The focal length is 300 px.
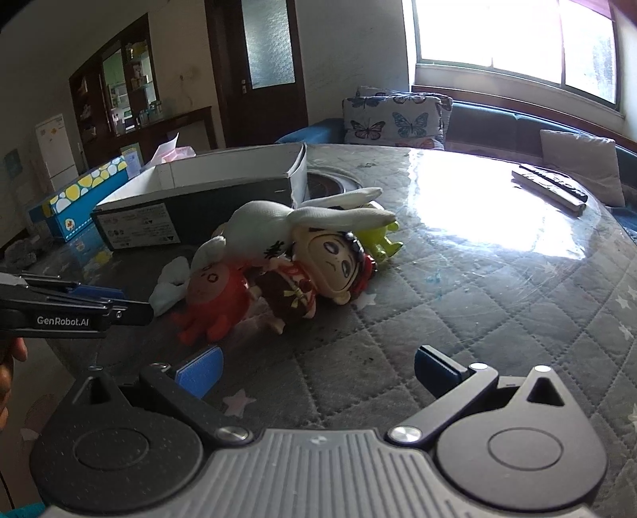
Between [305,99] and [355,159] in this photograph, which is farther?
[305,99]

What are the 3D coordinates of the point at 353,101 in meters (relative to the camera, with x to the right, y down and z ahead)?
(0.212, -1.063, 1.573)

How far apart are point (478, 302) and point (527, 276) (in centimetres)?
7.4

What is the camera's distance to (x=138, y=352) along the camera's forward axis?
20.8 centimetres

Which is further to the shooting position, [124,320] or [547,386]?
[124,320]

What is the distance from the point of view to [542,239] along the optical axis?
283 millimetres

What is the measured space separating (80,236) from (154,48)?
118.15 inches

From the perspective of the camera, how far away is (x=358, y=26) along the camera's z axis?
147.9 cm

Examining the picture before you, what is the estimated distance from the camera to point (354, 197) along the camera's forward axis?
0.233 metres

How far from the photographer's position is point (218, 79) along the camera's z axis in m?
2.089

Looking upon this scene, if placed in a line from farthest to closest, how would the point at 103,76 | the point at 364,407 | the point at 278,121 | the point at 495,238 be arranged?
1. the point at 103,76
2. the point at 278,121
3. the point at 495,238
4. the point at 364,407

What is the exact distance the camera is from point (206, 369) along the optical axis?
11.1cm

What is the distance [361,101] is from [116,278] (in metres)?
1.702

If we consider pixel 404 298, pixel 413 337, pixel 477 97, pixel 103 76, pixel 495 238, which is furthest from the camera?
pixel 103 76

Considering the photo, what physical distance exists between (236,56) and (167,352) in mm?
2892

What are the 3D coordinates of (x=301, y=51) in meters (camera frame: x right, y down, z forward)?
(-0.131, -1.654, 1.732)

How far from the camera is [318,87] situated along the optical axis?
1.878 metres

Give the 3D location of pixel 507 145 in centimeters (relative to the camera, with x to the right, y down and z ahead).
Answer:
(118.5, -81.8, 145.7)

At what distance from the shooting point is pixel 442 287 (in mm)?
239

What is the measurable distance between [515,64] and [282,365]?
2.942m

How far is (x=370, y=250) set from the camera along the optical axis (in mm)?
264

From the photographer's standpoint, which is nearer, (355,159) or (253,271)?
(253,271)

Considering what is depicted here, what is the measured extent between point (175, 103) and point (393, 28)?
2163 millimetres
